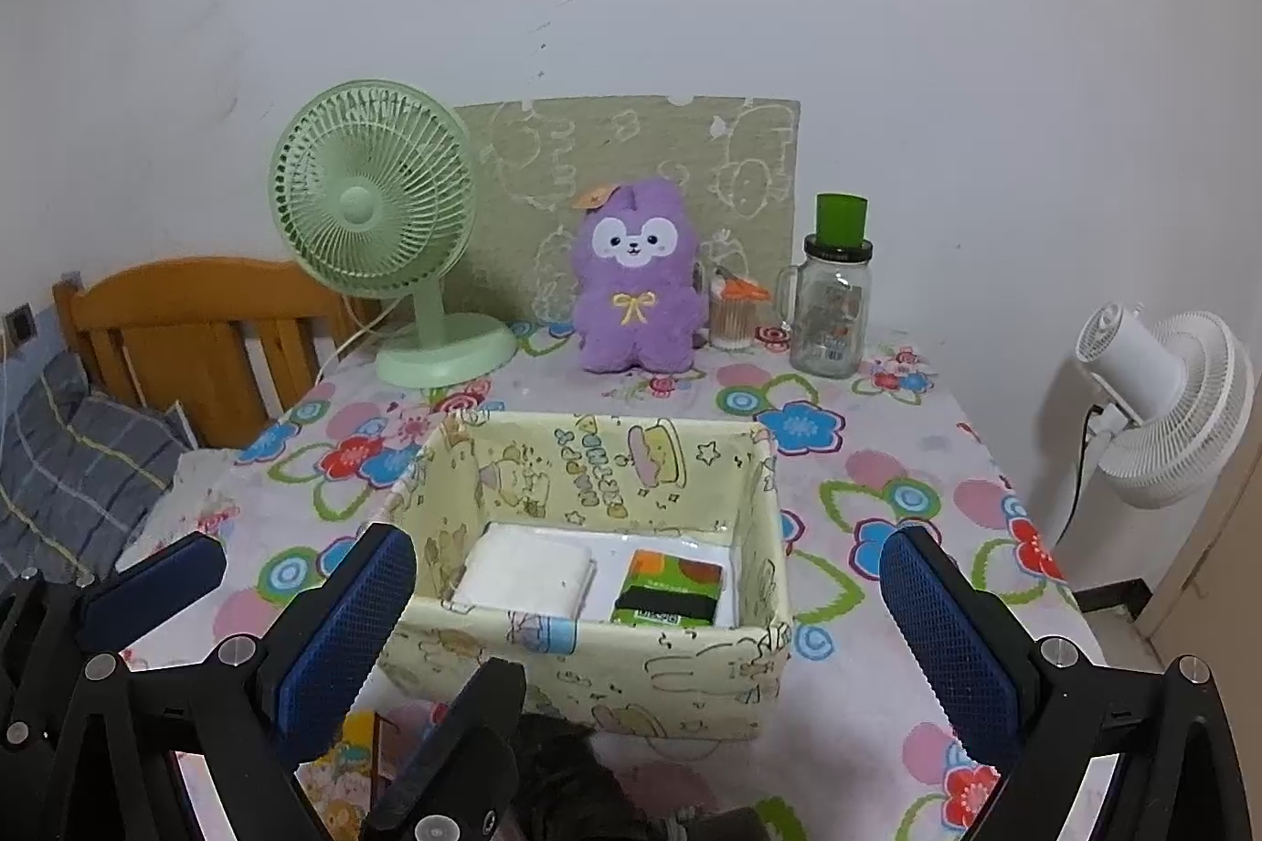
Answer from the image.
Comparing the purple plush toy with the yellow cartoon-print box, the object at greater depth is the purple plush toy.
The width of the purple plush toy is 120 mm.
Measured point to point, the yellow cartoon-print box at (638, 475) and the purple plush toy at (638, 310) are 265 mm apart.
